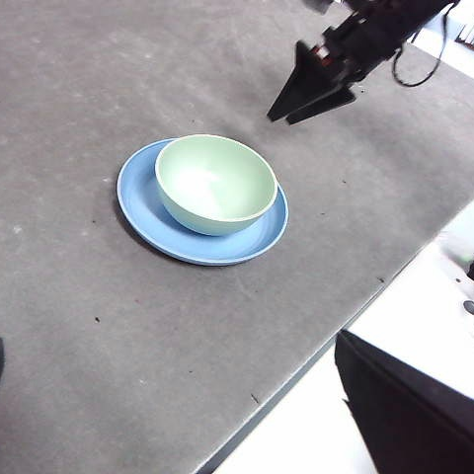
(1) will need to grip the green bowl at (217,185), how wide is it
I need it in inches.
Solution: 5.2 in
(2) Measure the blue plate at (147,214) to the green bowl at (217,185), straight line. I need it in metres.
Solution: 0.102 m
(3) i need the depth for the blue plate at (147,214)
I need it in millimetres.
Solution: 506 mm
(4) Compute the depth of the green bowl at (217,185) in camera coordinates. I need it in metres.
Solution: 0.550 m
